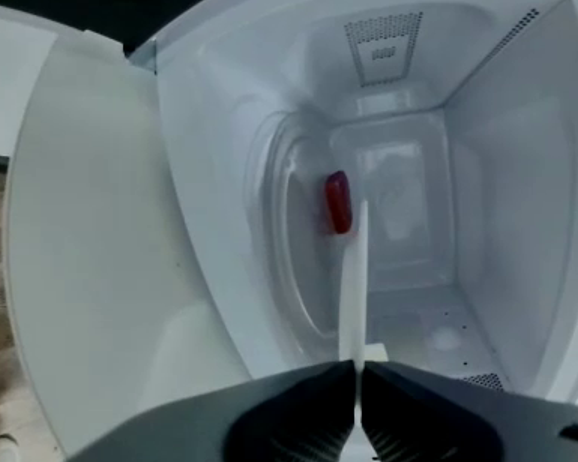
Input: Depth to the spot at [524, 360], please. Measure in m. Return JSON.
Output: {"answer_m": 0.098}
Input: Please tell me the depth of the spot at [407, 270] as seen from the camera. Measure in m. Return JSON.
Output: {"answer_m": 0.316}
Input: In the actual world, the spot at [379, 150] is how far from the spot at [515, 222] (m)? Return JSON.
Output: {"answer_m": 0.206}
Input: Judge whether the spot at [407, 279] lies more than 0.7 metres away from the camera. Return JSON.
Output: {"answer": false}
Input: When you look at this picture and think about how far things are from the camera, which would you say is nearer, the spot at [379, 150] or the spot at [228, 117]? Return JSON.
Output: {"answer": "spot at [228, 117]"}
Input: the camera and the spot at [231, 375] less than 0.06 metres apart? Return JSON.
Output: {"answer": false}
